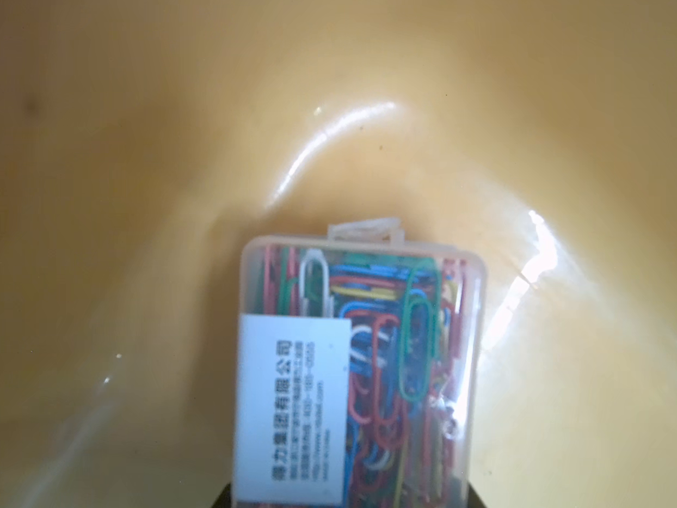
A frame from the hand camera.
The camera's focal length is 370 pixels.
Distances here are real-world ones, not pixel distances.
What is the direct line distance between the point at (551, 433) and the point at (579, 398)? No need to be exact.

12 millimetres

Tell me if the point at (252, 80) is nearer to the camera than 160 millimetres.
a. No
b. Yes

b.

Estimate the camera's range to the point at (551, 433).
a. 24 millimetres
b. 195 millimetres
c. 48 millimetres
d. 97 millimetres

d.

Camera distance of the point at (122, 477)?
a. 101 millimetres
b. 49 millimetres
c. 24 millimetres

a.

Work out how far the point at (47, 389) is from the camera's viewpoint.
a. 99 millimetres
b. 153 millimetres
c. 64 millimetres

a.

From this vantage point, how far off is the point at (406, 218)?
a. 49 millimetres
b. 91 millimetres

b.

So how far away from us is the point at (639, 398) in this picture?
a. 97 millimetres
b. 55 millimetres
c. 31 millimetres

a.

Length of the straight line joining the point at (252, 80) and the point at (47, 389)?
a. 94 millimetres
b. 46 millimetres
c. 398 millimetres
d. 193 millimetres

a.

